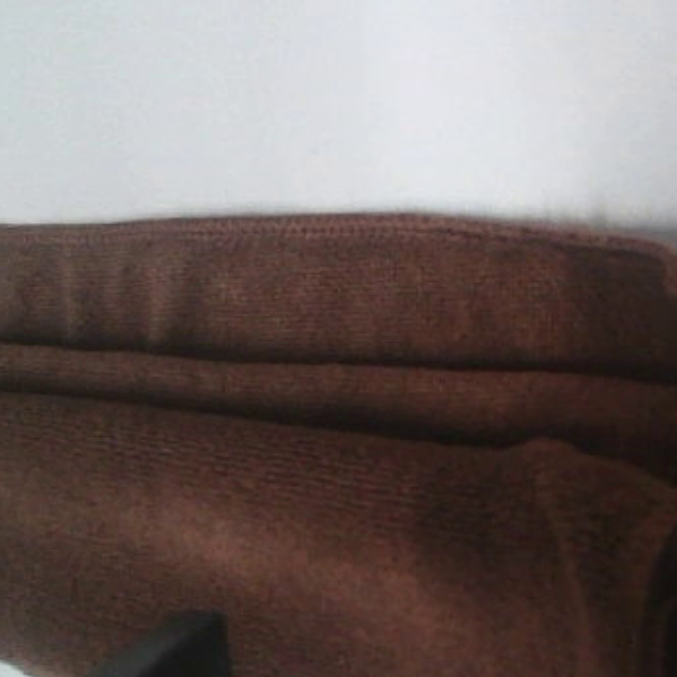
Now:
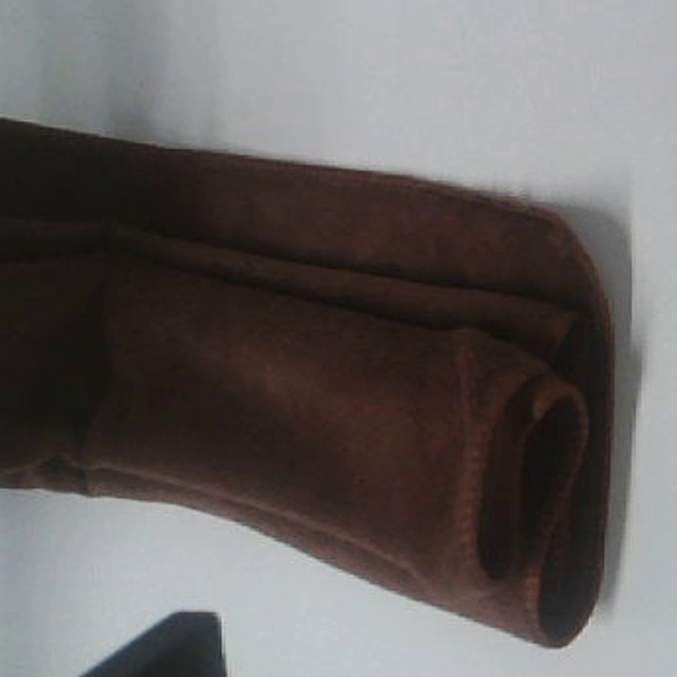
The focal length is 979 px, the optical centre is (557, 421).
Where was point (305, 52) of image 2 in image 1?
[49, 63]
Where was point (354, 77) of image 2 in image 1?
[105, 90]
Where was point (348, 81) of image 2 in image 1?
[99, 96]
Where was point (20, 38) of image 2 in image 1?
out of view
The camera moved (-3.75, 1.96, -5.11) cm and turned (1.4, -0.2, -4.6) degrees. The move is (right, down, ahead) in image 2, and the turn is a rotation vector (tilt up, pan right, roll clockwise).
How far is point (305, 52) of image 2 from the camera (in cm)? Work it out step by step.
In image 1: (49, 63)
Lens distortion: small
Without the rotation = (49, 63) rotated by (-1.4, 0.2, 4.6) degrees = (87, 52)
Shift in x = 87 − 305 = -218 px
Pixels from centre = 87 − 557 = -470 px
Depth = (focal length × move right − pixels from centre × move ahead) / shift = (979 × (-3.75) − (-470) × (-5.11)) / (-218) = (-3671.25 − 2401.7) / (-218) = -6072.95 / (-218) = 27.9 cm
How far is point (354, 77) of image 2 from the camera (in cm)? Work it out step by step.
In image 1: (105, 90)
Lens distortion: small
Without the rotation = (105, 90) rotated by (-1.4, 0.2, 4.6) degrees = (140, 82)
Shift in x = 140 − 354 = -214 px
Pixels from centre = 140 − 557 = -417 px
Depth = (focal length × move right − pixels from centre × move ahead) / shift = (979 × (-3.75) − (-417) × (-5.11)) / (-214) = (-3671.25 − 2130.87) / (-214) = -5802.12 / (-214) = 27.1 cm
